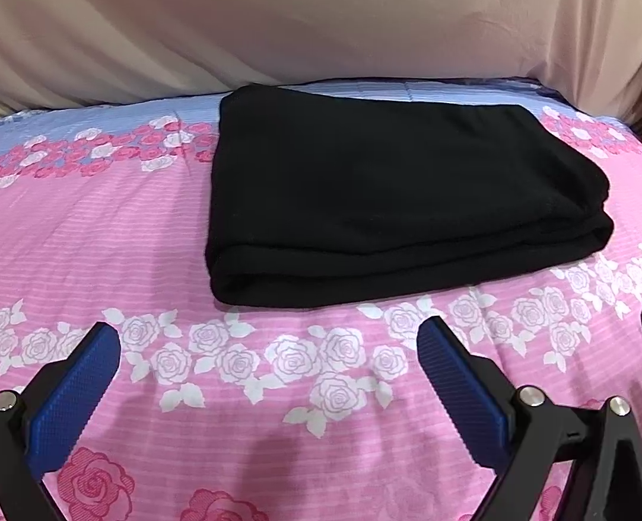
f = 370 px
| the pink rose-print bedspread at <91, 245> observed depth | 22 centimeters. |
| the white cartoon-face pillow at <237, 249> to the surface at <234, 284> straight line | Not found. |
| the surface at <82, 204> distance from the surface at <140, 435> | 21 centimeters. |
